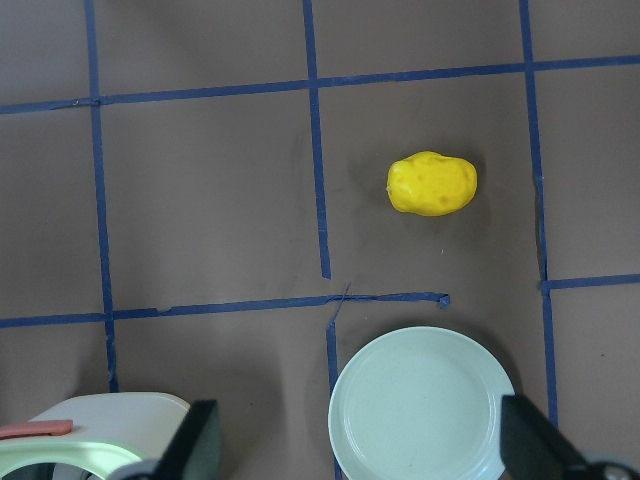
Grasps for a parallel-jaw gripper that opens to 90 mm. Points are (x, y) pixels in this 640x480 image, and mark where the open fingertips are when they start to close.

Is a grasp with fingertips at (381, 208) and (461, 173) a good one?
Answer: No

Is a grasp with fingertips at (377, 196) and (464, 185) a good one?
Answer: No

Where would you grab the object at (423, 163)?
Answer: [[429, 225], [430, 144]]

